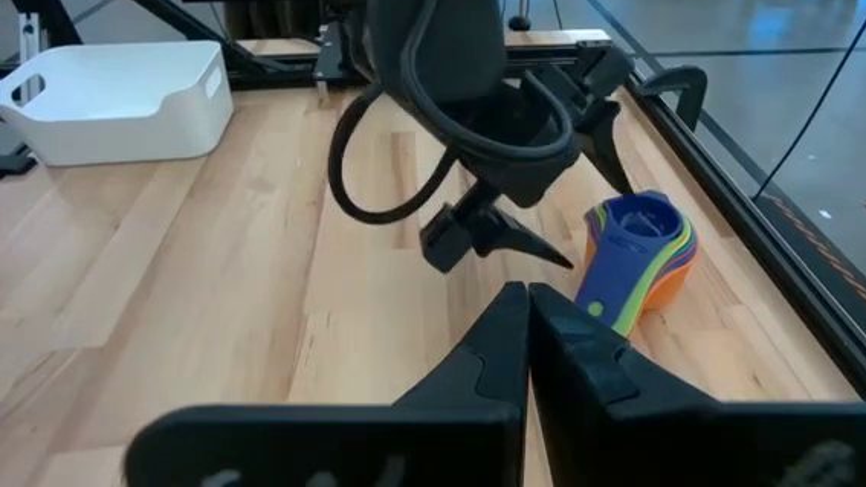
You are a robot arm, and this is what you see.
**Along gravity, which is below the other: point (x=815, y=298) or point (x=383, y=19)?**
Point (x=815, y=298) is lower.

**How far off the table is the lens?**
It's 30.7 cm up.

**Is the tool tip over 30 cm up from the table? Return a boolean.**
false

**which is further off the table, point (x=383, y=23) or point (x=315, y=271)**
It's point (x=383, y=23).

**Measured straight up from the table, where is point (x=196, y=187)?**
It's 0.0 cm up.

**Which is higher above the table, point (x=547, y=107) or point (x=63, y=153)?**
It's point (x=547, y=107).

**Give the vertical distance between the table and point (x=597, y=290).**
Its height is 6.7 cm.

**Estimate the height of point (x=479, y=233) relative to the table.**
It's 9.0 cm up.

